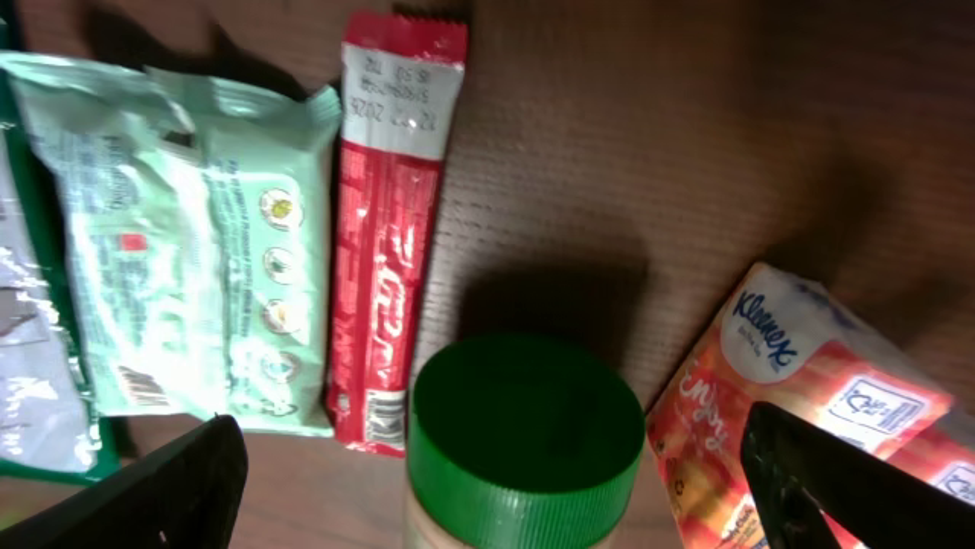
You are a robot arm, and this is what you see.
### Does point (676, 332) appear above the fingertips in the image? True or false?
True.

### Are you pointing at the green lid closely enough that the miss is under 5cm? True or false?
True.

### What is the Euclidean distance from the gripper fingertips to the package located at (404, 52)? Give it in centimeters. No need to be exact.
10

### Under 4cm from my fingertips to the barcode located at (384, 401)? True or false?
False.

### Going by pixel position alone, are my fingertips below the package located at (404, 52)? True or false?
True.

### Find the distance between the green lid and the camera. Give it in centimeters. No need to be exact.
13

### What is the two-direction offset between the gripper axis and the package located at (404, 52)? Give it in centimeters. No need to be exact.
left by 2, then up by 7

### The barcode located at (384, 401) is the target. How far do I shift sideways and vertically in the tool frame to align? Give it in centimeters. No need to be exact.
left by 3, then down by 4

